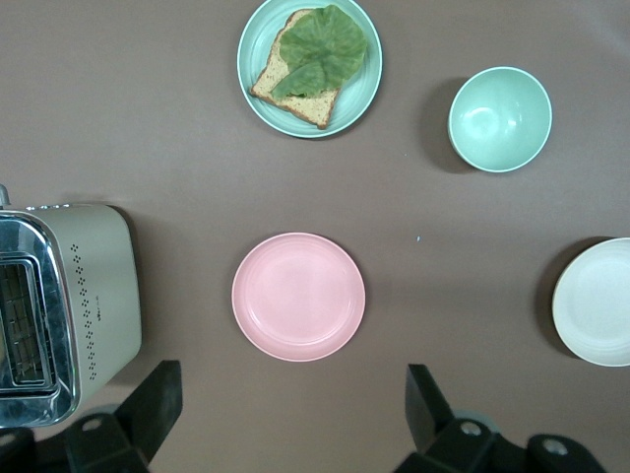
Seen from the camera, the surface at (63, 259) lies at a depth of 419 mm.
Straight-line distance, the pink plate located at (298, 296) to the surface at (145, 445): 466 mm.
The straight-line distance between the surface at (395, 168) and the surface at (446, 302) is 219 mm.
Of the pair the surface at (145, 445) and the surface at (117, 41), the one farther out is the surface at (117, 41).
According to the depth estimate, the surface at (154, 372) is 138 mm from the camera.
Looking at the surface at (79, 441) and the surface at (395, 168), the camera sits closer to the surface at (79, 441).
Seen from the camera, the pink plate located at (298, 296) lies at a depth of 586 mm.
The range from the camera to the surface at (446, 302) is 584 mm.
